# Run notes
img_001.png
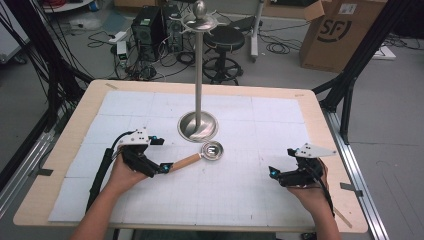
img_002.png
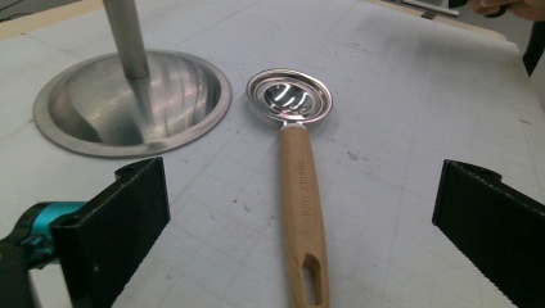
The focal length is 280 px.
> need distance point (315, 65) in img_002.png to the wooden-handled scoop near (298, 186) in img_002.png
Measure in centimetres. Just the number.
19.7
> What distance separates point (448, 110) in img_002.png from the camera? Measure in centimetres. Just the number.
28.0
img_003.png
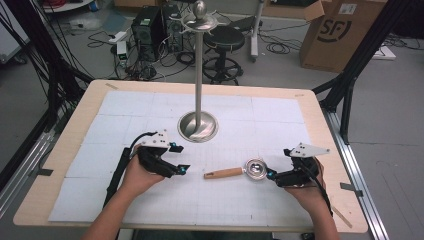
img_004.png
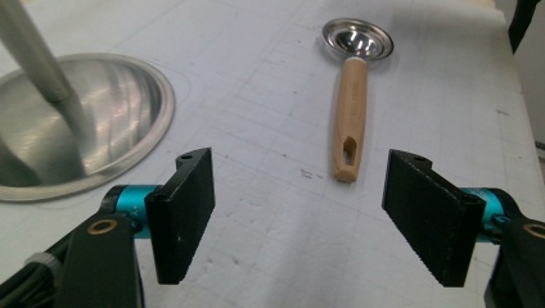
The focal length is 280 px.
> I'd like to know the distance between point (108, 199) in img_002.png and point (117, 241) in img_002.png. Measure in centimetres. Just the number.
1.1
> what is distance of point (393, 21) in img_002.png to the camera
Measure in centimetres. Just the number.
46.5
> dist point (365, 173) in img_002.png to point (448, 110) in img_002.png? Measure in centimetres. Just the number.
14.8
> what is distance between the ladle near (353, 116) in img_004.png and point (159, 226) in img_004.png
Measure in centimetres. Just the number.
17.7
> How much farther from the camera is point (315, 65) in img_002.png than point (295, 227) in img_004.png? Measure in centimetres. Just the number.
14.5
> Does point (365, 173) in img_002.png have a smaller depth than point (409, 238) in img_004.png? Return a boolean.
False
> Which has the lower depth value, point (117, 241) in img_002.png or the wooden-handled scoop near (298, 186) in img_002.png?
point (117, 241) in img_002.png
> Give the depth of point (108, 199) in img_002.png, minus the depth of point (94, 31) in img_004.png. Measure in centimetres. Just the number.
-22.0
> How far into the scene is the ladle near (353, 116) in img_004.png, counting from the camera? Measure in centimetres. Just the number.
21.6
